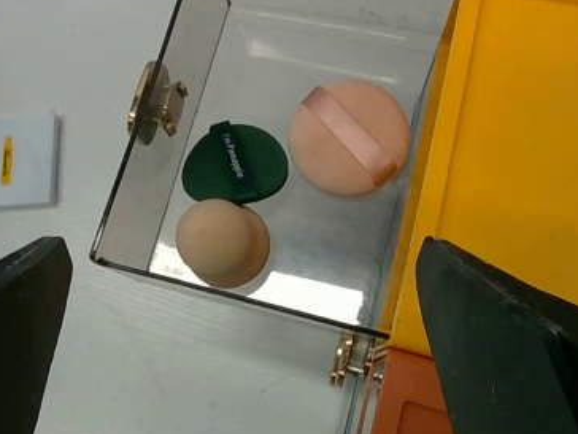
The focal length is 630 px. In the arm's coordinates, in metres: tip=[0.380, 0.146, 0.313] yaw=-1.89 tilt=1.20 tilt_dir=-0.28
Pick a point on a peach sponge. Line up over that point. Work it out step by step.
Peach sponge: pixel (224, 242)
Going straight down, the gripper lands at: (291, 337)
Gap right in the image: about -0.020 m
Gap up in the image: about 0.025 m
Image right, in the arm's axes = (cos(yaw), sin(yaw)) = (cos(-1.89), sin(-1.89)) = (-0.314, -0.949)
Image up, in the arm's axes = (-sin(yaw), cos(yaw)) = (0.949, -0.314)
Move = gap right * image right + gap up * image up = -0.020 * (-0.314, -0.949) + 0.025 * (0.949, -0.314) = (0.030, 0.011) m
Goal = tip + move = (0.380, 0.146) + (0.030, 0.011) = (0.410, 0.157) m
Length of the move = sqrt(0.030^2 + 0.011^2) = 0.032 m
Lined up to begin with (within 0.02 m)? 0.032 >= 0.02, so no
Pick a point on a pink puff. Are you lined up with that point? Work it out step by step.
Pink puff: pixel (350, 135)
Going straight down, the gripper lands at: (291, 337)
Gap right in the image: about 0.037 m
Gap up in the image: about 0.080 m
Image right, in the arm's axes = (cos(yaw), sin(yaw)) = (cos(-1.89), sin(-1.89)) = (-0.314, -0.949)
Image up, in the arm's axes = (-sin(yaw), cos(yaw)) = (0.949, -0.314)
Move = gap right * image right + gap up * image up = 0.037 * (-0.314, -0.949) + 0.080 * (0.949, -0.314) = (0.064, -0.060) m
Goal = tip + move = (0.380, 0.146) + (0.064, -0.060) = (0.444, 0.086) m
Length of the move = sqrt(0.064^2 + (-0.060)^2) = 0.088 m
Lined up (within 0.02 m)? 0.088 >= 0.02, so no
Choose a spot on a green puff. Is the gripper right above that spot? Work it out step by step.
Green puff: pixel (234, 166)
Going straight down, the gripper lands at: (291, 337)
Gap right in the image: about -0.019 m
Gap up in the image: about 0.067 m
Image right, in the arm's axes = (cos(yaw), sin(yaw)) = (cos(-1.89), sin(-1.89)) = (-0.314, -0.949)
Image up, in the arm's axes = (-sin(yaw), cos(yaw)) = (0.949, -0.314)
Move = gap right * image right + gap up * image up = -0.019 * (-0.314, -0.949) + 0.067 * (0.949, -0.314) = (0.070, -0.003) m
Goal = tip + move = (0.380, 0.146) + (0.070, -0.003) = (0.450, 0.143) m
Length of the move = sqrt(0.070^2 + (-0.003)^2) = 0.070 m
Lined up (within 0.02 m)? 0.070 >= 0.02, so no
